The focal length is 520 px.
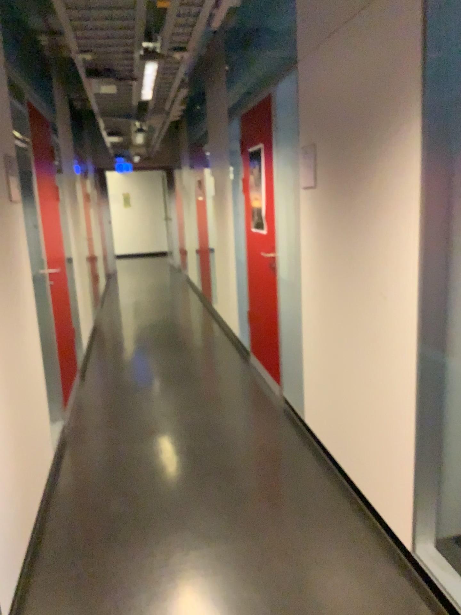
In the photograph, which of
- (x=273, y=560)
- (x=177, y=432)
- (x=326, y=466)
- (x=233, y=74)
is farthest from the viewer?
(x=233, y=74)

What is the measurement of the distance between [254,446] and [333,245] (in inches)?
52.7

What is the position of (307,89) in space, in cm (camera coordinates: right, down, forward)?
(39, -105, 258)

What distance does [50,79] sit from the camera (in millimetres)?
4336

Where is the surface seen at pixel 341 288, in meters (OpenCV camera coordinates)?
(0.53, -0.06, 2.46)

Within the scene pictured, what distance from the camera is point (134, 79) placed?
3.26 meters

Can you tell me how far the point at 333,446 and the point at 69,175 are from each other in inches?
123

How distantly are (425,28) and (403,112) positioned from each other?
26cm

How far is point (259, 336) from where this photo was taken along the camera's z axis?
13.2 ft

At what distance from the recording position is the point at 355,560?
2113 millimetres

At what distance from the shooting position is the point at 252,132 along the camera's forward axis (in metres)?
4.00

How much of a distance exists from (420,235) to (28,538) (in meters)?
2.08

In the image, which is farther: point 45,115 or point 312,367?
point 45,115

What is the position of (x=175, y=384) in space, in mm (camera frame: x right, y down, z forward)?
(-438, 676, 4191)

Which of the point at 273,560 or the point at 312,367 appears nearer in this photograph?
the point at 273,560

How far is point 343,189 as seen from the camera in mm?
2338

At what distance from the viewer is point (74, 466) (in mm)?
2969

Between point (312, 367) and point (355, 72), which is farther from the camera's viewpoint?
point (312, 367)

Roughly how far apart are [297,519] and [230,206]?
289 cm

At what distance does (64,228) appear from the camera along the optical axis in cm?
413

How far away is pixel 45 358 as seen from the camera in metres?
3.15

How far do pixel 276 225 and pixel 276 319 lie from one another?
68 centimetres

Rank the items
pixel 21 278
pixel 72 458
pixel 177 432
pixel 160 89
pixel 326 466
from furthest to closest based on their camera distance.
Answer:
pixel 160 89
pixel 177 432
pixel 72 458
pixel 326 466
pixel 21 278
